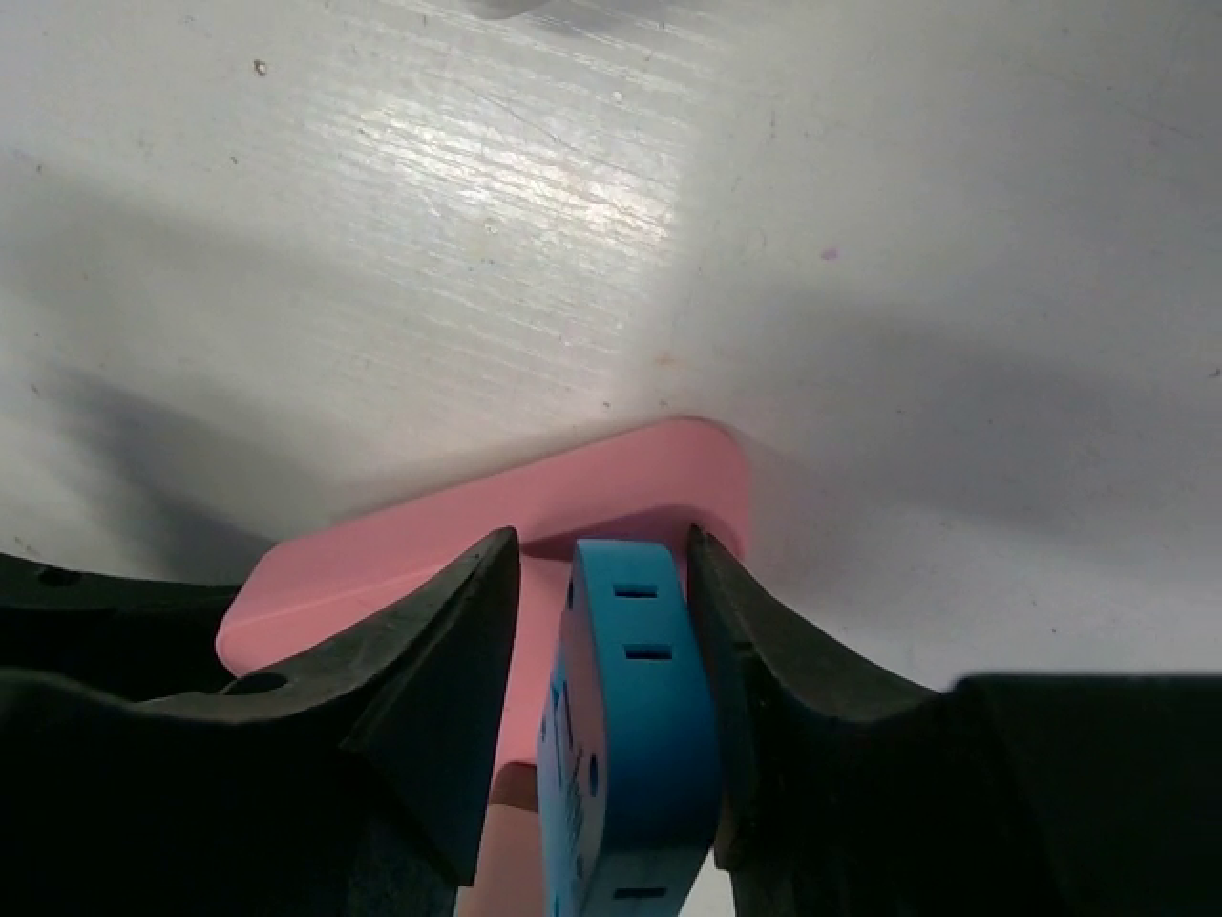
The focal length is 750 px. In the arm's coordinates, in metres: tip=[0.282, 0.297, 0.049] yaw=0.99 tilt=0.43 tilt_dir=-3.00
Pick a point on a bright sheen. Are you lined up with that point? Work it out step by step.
Bright sheen: pixel (535, 172)
Going straight down, the gripper lands at: (599, 547)
Offset right in the picture: about -0.023 m
Offset up in the picture: about 0.064 m
Picture right, in the arm's axes = (cos(yaw), sin(yaw)) = (cos(0.99), sin(0.99)) = (0.549, 0.836)
Picture up, in the arm's axes = (-sin(yaw), cos(yaw)) = (-0.836, 0.549)
Move = offset right * picture right + offset up * picture up = -0.023 * (0.549, 0.836) + 0.064 * (-0.836, 0.549) = (-0.066, 0.016) m
Goal = tip + move = (0.282, 0.297) + (-0.066, 0.016) = (0.216, 0.313) m
Distance to move = sqrt((-0.066)^2 + 0.016^2) = 0.068 m
Lined up (within 0.02 m)? 0.068 >= 0.02, so no
